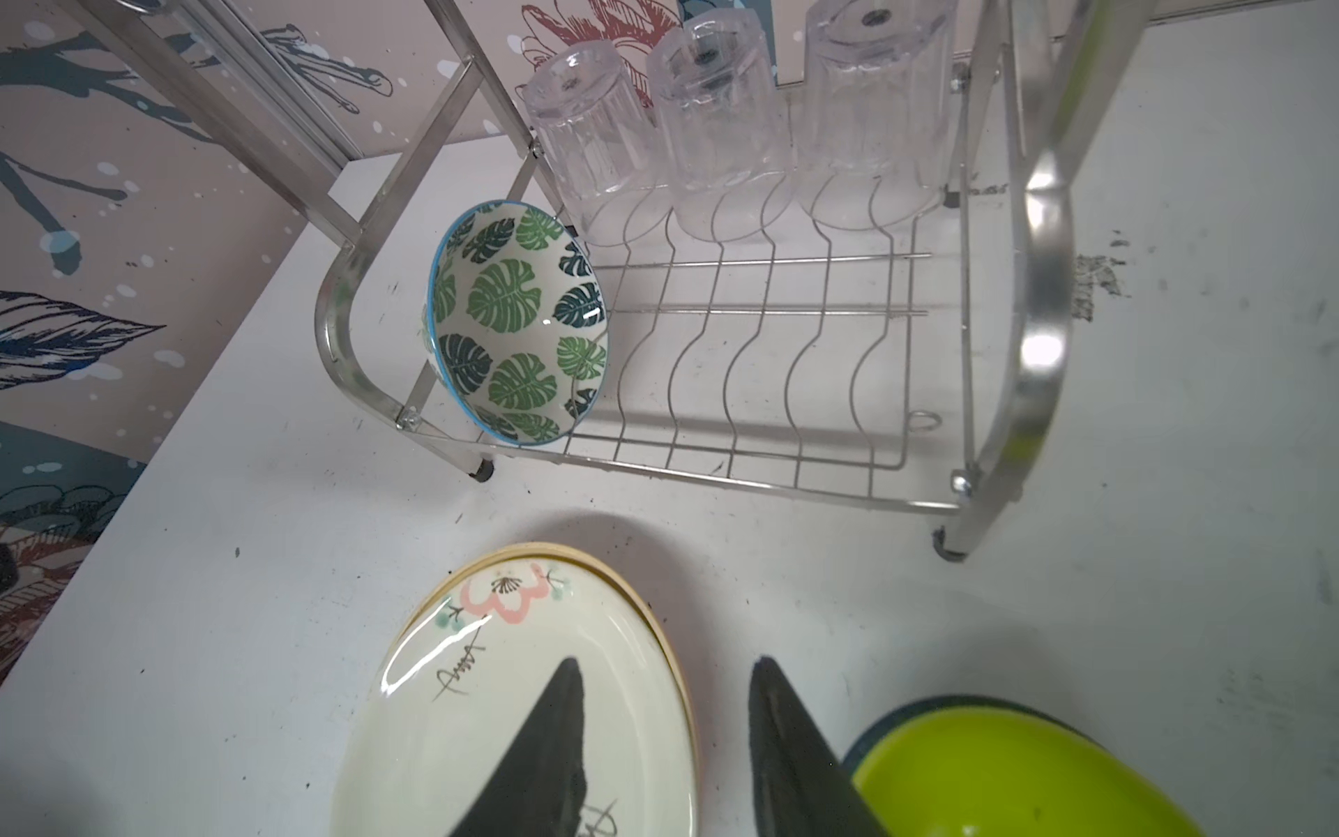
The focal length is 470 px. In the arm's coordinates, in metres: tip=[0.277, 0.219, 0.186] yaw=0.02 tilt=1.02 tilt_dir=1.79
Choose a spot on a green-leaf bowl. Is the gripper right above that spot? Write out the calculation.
Green-leaf bowl: pixel (513, 312)
Spot straight below the gripper: (767, 690)
Offset right in the image ≈ -0.131 m
Offset up in the image ≈ 0.201 m
Image right, in the arm's axes = (cos(yaw), sin(yaw)) = (cos(0.02), sin(0.02)) = (1.000, 0.020)
Image up, in the arm's axes = (-sin(yaw), cos(yaw)) = (-0.020, 1.000)
Move = offset right × image right + offset up × image up = -0.131 × (1.000, 0.020) + 0.201 × (-0.020, 1.000) = (-0.135, 0.198) m
Target = tip + move = (0.277, 0.219) + (-0.135, 0.198) = (0.142, 0.417) m
Distance to move = √((-0.135)² + 0.198²) = 0.240 m
Lined up (within 0.02 m)? 0.240 ≥ 0.02, so no
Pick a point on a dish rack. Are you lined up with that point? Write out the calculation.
Dish rack: pixel (755, 393)
Spot straight below the gripper: (767, 690)
Offset right in the image ≈ 0.010 m (measured in the arm's xy plane; from this camera angle, the point appears left of the landing spot)
Offset up in the image ≈ 0.161 m
Image right, in the arm's axes = (cos(yaw), sin(yaw)) = (cos(0.02), sin(0.02)) = (1.000, 0.020)
Image up, in the arm's axes = (-sin(yaw), cos(yaw)) = (-0.020, 1.000)
Move = offset right × image right + offset up × image up = 0.010 × (1.000, 0.020) + 0.161 × (-0.020, 1.000) = (0.007, 0.161) m
Target = tip + move = (0.277, 0.219) + (0.007, 0.161) = (0.284, 0.380) m
Distance to move = √(0.007² + 0.161²) = 0.161 m
Lined up (within 0.02 m)? 0.161 ≥ 0.02, so no
